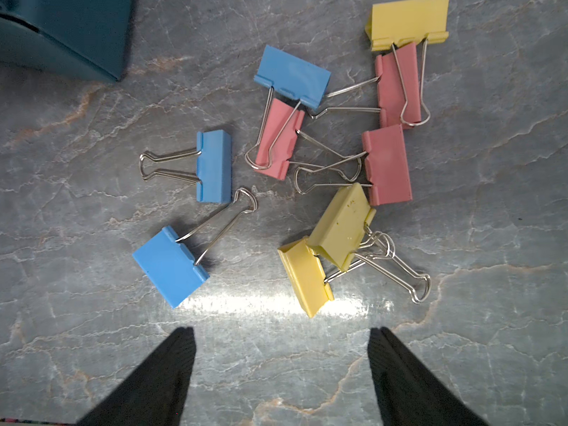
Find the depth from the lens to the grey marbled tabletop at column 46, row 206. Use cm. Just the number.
20.6
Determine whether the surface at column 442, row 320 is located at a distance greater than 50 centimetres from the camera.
No
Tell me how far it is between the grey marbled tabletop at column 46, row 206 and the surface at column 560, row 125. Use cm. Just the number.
41.8
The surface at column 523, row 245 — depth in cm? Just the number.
18.5
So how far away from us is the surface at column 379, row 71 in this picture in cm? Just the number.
17.6
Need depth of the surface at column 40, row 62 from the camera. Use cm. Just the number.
17.7
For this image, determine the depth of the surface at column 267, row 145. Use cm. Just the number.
17.5
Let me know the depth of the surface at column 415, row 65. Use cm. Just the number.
16.7
